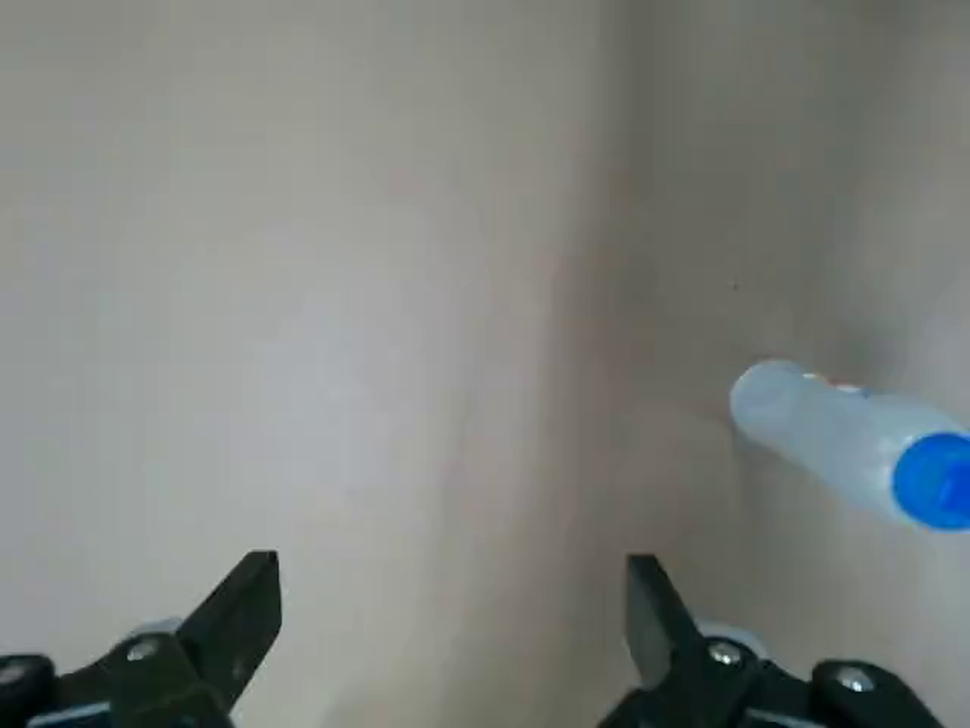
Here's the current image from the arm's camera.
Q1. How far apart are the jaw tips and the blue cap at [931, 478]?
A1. The blue cap at [931, 478] lies roughly 34.1 cm from the fingertips.

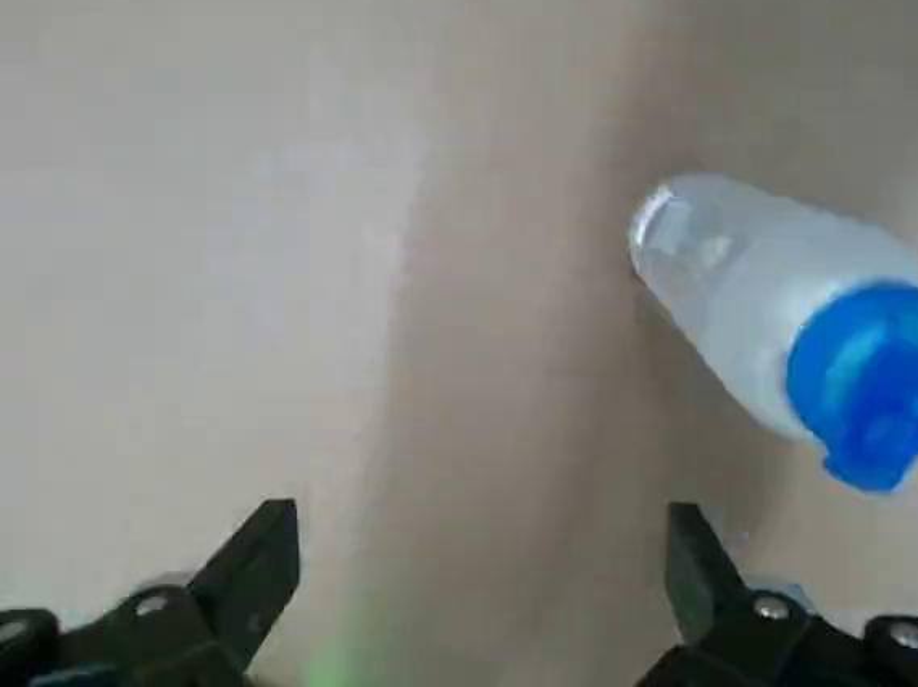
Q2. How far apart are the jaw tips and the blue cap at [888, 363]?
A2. The blue cap at [888, 363] lies roughly 13.2 cm from the fingertips.

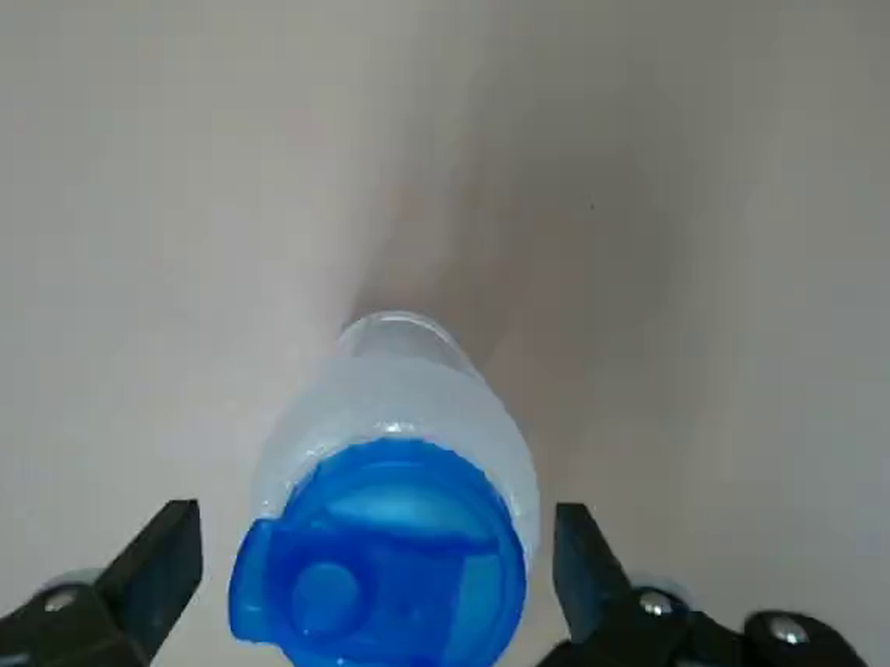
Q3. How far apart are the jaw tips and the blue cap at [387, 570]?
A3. The blue cap at [387, 570] lies roughly 2.1 cm from the fingertips.

